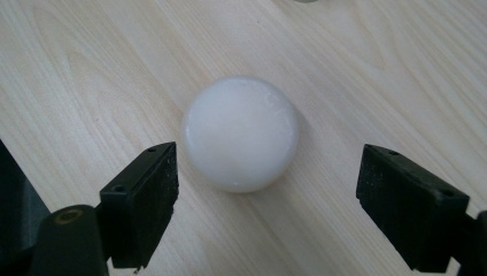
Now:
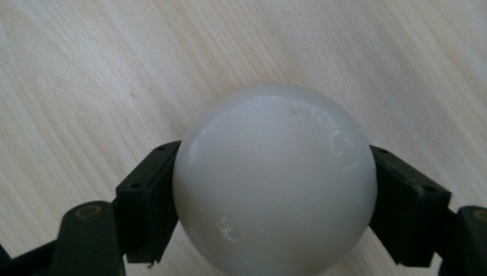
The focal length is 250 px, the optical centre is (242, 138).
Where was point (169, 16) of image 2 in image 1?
[172, 49]
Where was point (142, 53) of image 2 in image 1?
[155, 71]
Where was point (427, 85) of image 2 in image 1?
[336, 78]
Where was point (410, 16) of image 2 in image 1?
[318, 40]
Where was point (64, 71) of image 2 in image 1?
[104, 86]
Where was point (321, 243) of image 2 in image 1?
[273, 166]
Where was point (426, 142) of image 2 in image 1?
[343, 113]
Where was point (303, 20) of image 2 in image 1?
[254, 46]
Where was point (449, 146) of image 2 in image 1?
[358, 115]
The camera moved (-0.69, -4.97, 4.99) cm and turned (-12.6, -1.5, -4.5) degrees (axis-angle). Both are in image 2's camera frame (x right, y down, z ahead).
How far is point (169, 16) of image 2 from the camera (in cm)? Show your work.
Same point in image 1: (172, 49)
Lens distortion: small
Corrected for the turn = (172, 49) rotated by (12.6, 1.5, 4.5) degrees = (182, -24)
Shift in y = -24 - 16 = -40 px
Pixels from centre = -24 - 138 = -162 px
Depth = (focal length * move down - pixels from centre * move ahead) / shift = (250 * (-4.97) - (-162) * 4.99) / (-40) = (-1242.5 - (-808.38)) / (-40) = -434.12 / (-40) = 10.9 cm
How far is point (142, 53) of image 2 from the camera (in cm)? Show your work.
Same point in image 1: (155, 71)
Lens distortion: small
Corrected for the turn = (155, 71) rotated by (12.6, 1.5, 4.5) degrees = (163, 1)
Shift in y = 1 - 53 = -52 px
Pixels from centre = 1 - 138 = -137 px
Depth = (focal length * move down - pixels from centre * move ahead) / shift = (250 * (-4.97) - (-137) * 4.99) / (-52) = (-1242.5 - (-683.63)) / (-52) = -558.87 / (-52) = 10.7 cm
